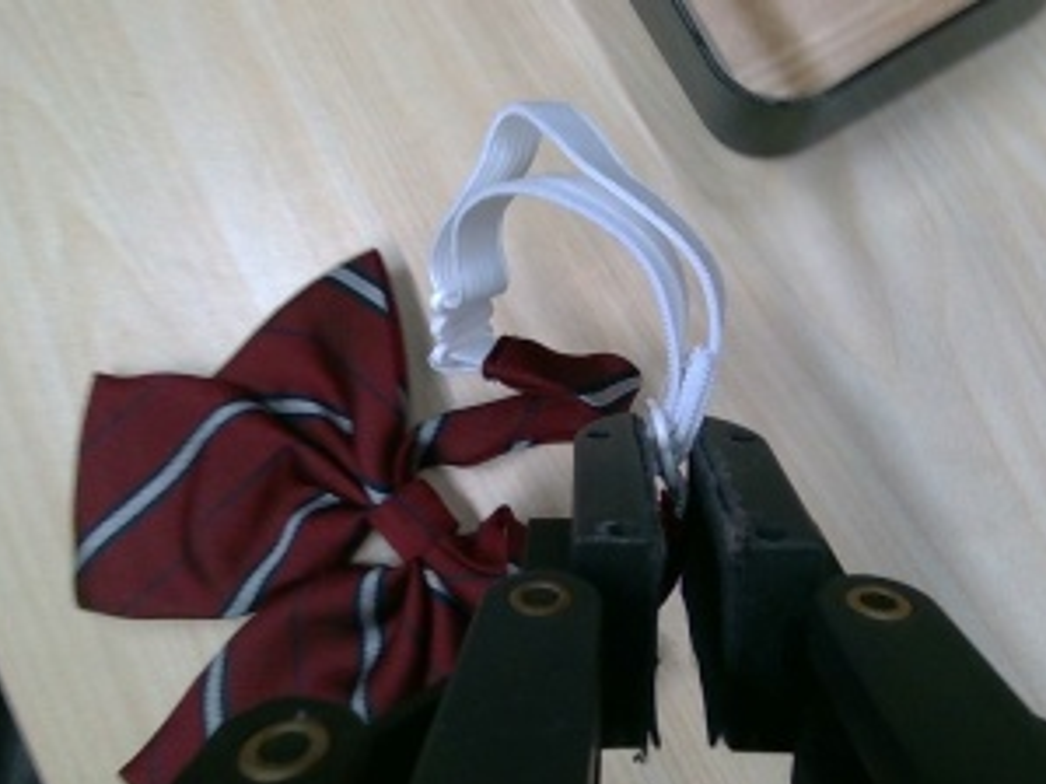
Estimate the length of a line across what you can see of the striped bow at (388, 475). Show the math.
True size: about 14.5 cm
Endpoints: (97, 611), (627, 364)
Size in pixels = sqrt((627 - 97)^2 + (611 - 364)^2) = 585 px
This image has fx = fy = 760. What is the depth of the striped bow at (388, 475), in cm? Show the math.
Depth = focal length * true size / size in pixels = 760 * 14.5 / 585 = 18.8 cm
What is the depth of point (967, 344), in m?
0.183
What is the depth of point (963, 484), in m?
0.181
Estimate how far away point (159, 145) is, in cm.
20.6
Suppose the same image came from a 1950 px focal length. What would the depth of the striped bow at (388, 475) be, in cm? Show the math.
Depth = focal length * true size / size in pixels = 1950 * 14.5 / 585 = 48.3 cm
